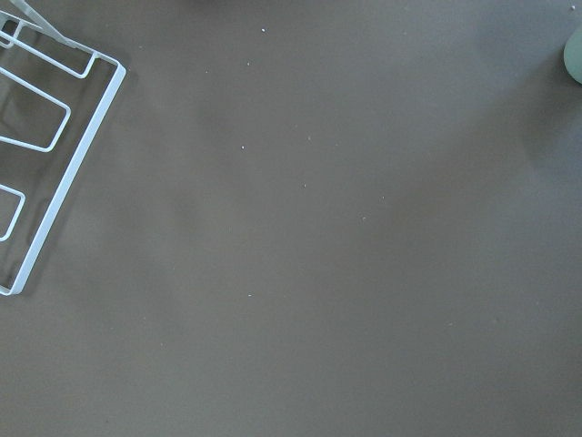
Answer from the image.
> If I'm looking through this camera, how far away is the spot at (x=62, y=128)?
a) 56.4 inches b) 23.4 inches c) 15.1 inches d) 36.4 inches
c
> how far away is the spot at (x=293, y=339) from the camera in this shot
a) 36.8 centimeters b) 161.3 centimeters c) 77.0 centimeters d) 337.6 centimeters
a
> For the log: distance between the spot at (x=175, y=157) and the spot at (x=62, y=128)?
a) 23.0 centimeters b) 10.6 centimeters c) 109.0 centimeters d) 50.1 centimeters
b
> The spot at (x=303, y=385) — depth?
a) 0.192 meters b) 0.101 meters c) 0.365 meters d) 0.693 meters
c
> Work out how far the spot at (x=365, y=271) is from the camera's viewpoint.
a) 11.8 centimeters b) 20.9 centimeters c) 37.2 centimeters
c
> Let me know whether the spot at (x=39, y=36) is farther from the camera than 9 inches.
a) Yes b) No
a
